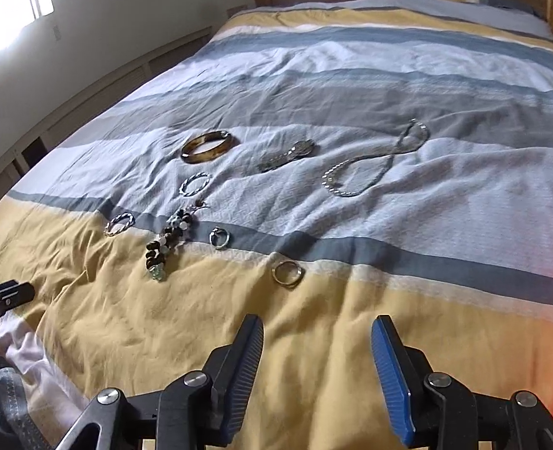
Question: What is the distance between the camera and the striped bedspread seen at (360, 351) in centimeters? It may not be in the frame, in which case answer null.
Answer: ~15.9 cm

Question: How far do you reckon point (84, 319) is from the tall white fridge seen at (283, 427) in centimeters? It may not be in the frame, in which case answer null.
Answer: null

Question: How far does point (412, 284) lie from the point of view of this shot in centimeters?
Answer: ~18.4 cm

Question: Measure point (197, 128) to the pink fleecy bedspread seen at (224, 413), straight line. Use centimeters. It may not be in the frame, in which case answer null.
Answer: null

